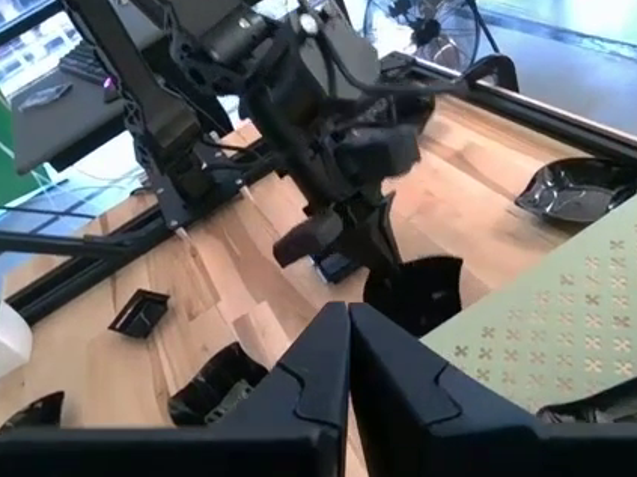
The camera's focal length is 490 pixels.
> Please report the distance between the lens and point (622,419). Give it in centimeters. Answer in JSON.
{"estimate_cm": 19}
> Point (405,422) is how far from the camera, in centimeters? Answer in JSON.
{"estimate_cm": 6}
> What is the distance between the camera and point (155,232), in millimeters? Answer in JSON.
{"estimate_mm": 688}
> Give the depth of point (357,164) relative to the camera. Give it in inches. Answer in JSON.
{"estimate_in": 16}
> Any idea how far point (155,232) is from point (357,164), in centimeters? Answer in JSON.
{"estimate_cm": 40}
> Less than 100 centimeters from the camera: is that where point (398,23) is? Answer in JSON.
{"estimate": false}
